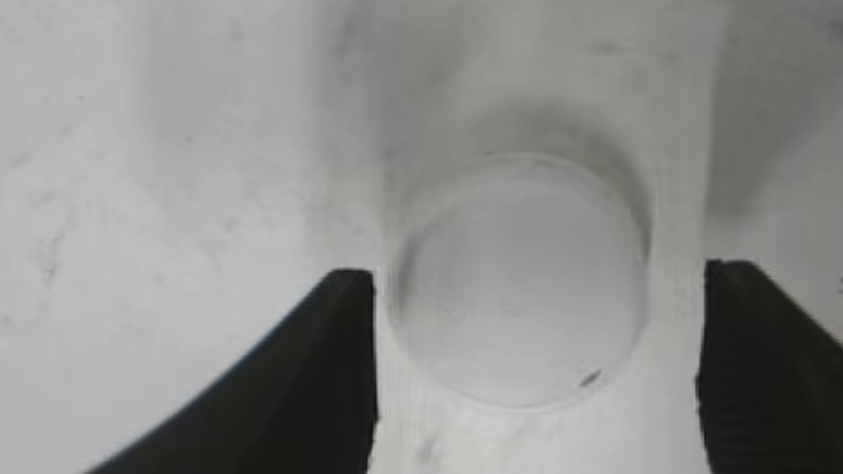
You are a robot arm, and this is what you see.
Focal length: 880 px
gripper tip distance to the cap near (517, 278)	1.0 cm
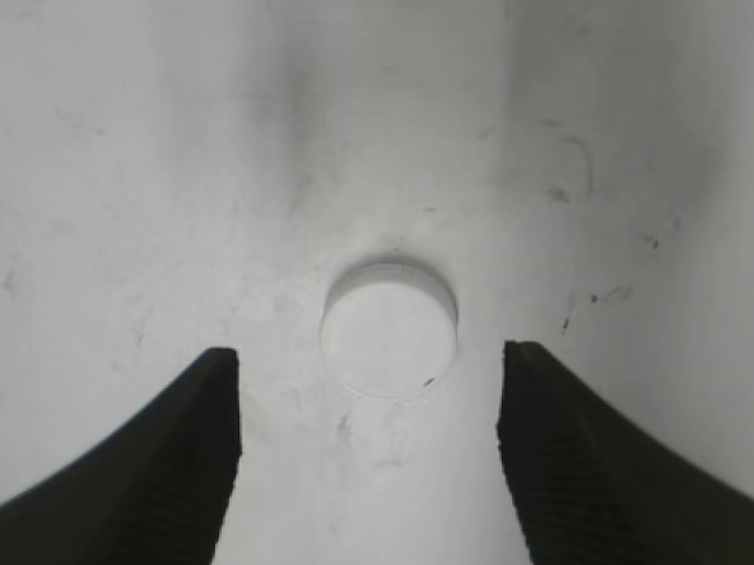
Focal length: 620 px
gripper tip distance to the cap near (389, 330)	5.1 cm
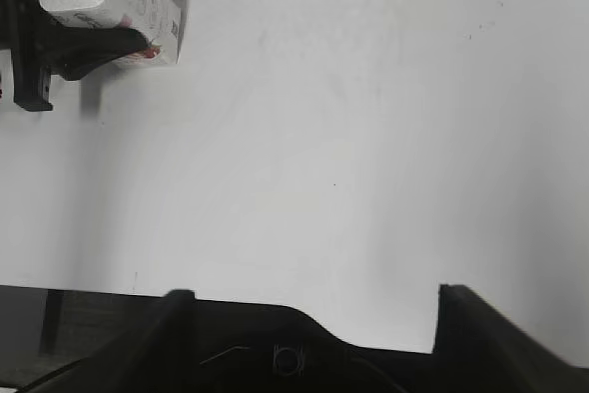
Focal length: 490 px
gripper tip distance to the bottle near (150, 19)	31.6 cm
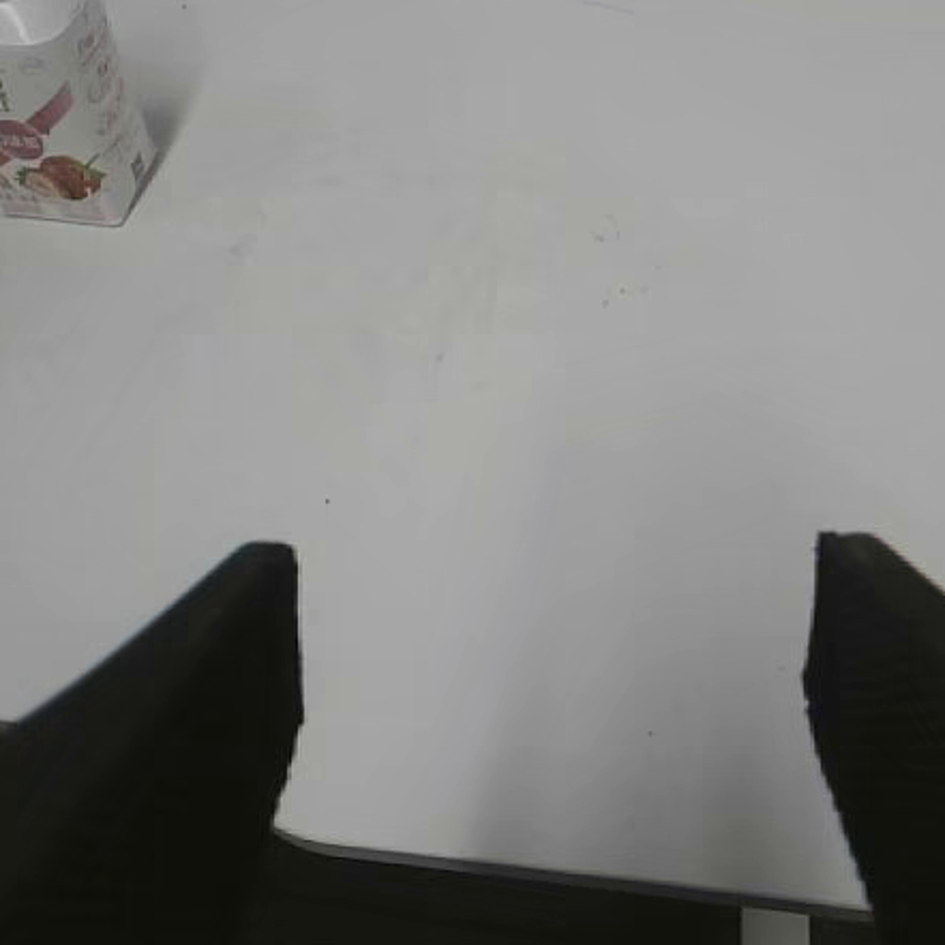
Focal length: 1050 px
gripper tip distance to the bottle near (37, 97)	32.5 cm
